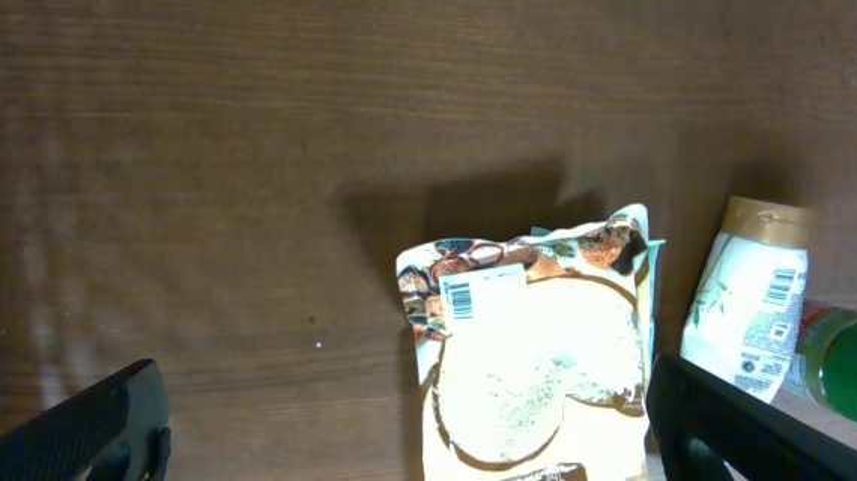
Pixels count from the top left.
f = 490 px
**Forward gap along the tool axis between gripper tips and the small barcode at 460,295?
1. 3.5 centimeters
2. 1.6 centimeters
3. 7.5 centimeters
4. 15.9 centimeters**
4

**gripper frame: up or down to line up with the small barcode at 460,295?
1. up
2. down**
2

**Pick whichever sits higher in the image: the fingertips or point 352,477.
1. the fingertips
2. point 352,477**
1

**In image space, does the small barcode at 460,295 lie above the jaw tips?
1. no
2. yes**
2

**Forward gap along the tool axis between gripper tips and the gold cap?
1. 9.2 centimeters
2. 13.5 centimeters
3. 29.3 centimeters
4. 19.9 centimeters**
4

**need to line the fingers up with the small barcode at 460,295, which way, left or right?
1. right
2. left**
1

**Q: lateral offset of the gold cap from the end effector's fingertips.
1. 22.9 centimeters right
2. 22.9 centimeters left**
1

